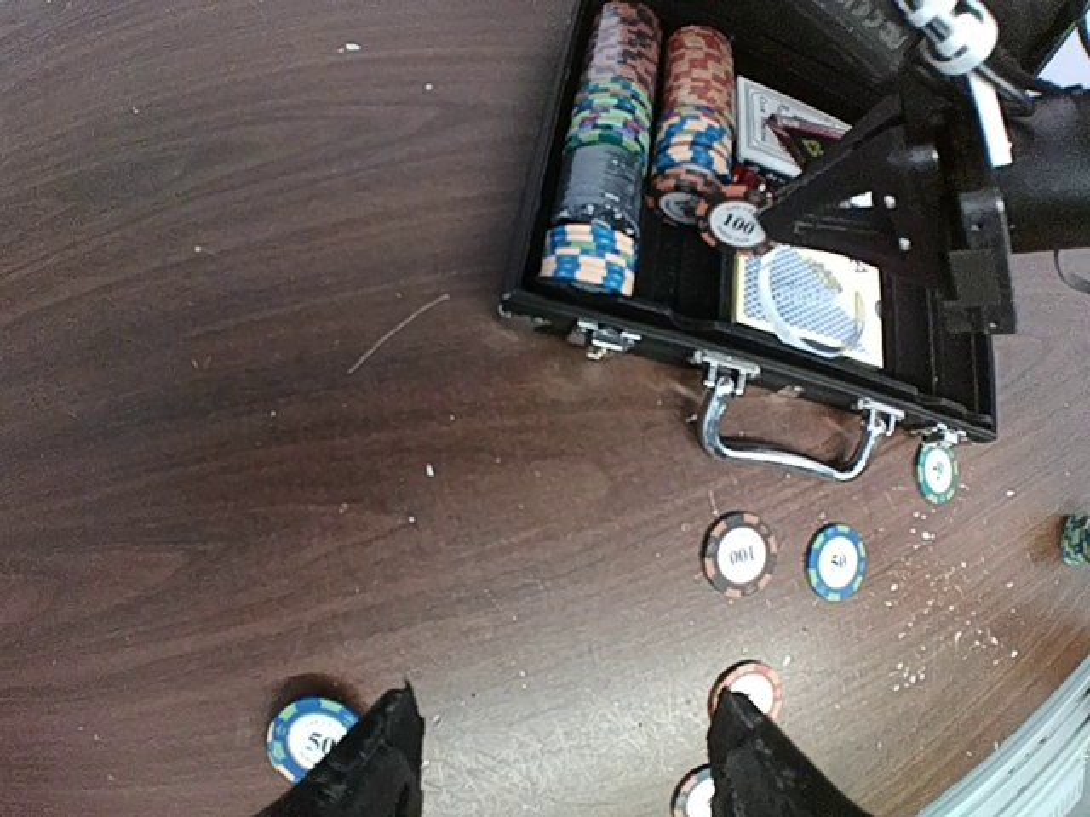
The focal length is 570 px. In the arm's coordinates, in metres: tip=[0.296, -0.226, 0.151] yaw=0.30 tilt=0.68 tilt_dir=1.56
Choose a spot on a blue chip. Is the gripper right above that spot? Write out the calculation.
Blue chip: at (312, 724)
Going straight down, the gripper lands at: (483, 622)
Offset right in the image ~ -0.071 m
Offset up in the image ~ -0.043 m
Image right, in the arm's axes = (cos(yaw), sin(yaw)) = (cos(0.30), sin(0.30)) = (0.955, 0.296)
Image up, in the arm's axes = (-sin(yaw), cos(yaw)) = (-0.296, 0.955)
Move = offset right * image right + offset up * image up = -0.071 * (0.955, 0.296) + (-0.043) * (-0.296, 0.955) = (-0.055, -0.062) m
New position = tip + move = (0.296, -0.226) + (-0.055, -0.062) = (0.241, -0.288) m
Length of the move = sqrt((-0.055)**2 + (-0.062)**2) = 0.083 m
Lined up (within 0.02 m)? 0.083 >= 0.02, so no
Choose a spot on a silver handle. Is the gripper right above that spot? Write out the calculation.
Silver handle: at (879, 417)
Going straight down, the gripper lands at: (483, 622)
Offset right in the image ~ 0.193 m
Offset up in the image ~ 0.092 m
Image right, in the arm's axes = (cos(yaw), sin(yaw)) = (cos(0.30), sin(0.30)) = (0.955, 0.296)
Image up, in the arm's axes = (-sin(yaw), cos(yaw)) = (-0.296, 0.955)
Move = offset right * image right + offset up * image up = 0.193 * (0.955, 0.296) + 0.092 * (-0.296, 0.955) = (0.157, 0.145) m
New position = tip + move = (0.296, -0.226) + (0.157, 0.145) = (0.453, -0.081) m
Length of the move = sqrt(0.157**2 + 0.145**2) = 0.214 m
Lined up (within 0.02 m)? 0.214 >= 0.02, so no
